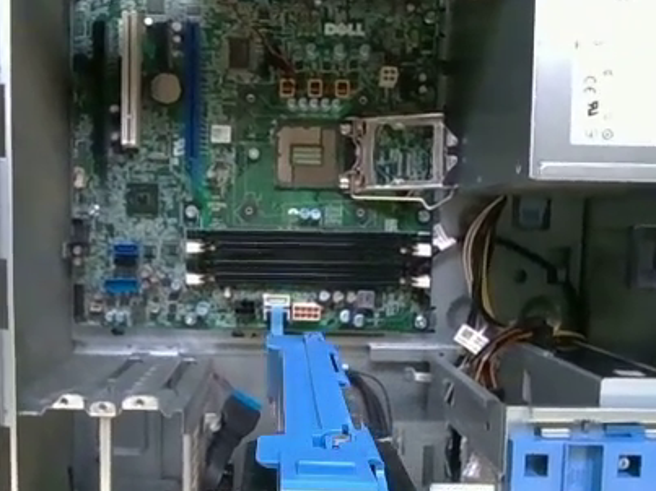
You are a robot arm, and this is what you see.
Operator: Tell me the distance between the spot at pixel column 450, row 132 and the spot at pixel column 319, row 18. I need it in inches. A rough figure will do. Use a full sentence.
Robot: The spot at pixel column 319, row 18 lies at a distance from the spot at pixel column 450, row 132 of about 5 inches.
Operator: Which is the more faraway one, the spot at pixel column 306, row 447 or the spot at pixel column 638, row 238? Use a full sentence.
Robot: Of the two, the spot at pixel column 306, row 447 and the spot at pixel column 638, row 238, the farther is the spot at pixel column 638, row 238.
Operator: What depth would a depth sensor at the camera report for the spot at pixel column 450, row 132? I need it in inches. A rough figure will do. Use a full sentence.
Robot: Looking through the camera, the spot at pixel column 450, row 132 is about 16 inches away.
Operator: Estimate how far the spot at pixel column 568, row 407 lies from the spot at pixel column 638, row 238 in the physical scene. I need it in inches. A rough figure will do. Use a full sentence.
Robot: The direct distance between the spot at pixel column 638, row 238 and the spot at pixel column 568, row 407 works out to 3 inches.
Operator: Is the spot at pixel column 319, row 18 nearer the camera than the spot at pixel column 568, row 407, or is it the reverse? Use a full sentence.
Robot: Looking at the spot at pixel column 319, row 18 and the spot at pixel column 568, row 407, the camera sits closer to the spot at pixel column 568, row 407.
Operator: How far is the spot at pixel column 306, row 447 away from the spot at pixel column 228, row 18? I need it in inches. A rough figure will do. Use a full sentence.
Robot: The straight-line distance between the spot at pixel column 306, row 447 and the spot at pixel column 228, row 18 is 14 inches.
Operator: From where this photo was taken, how far away is the spot at pixel column 228, row 18? I need it in inches. A rough figure will do. Use a full sentence.
Robot: The distance from the camera to the spot at pixel column 228, row 18 comes out to 17 inches.
Operator: Need depth of the spot at pixel column 223, row 101 from the camera. I need it in inches. A rough figure will do. Use a full sentence.
Robot: The picture puts the spot at pixel column 223, row 101 at a depth of 17 inches.
